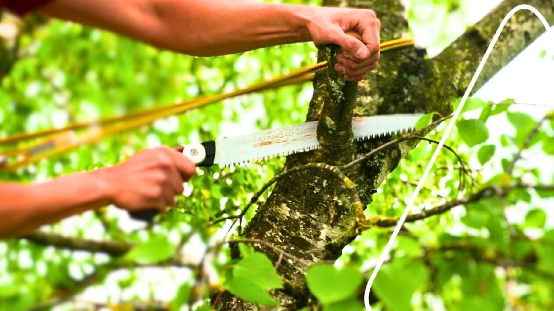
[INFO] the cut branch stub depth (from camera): 1.30 m.
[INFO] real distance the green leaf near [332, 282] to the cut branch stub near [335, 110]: 0.49 m.
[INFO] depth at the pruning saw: 1.41 m.
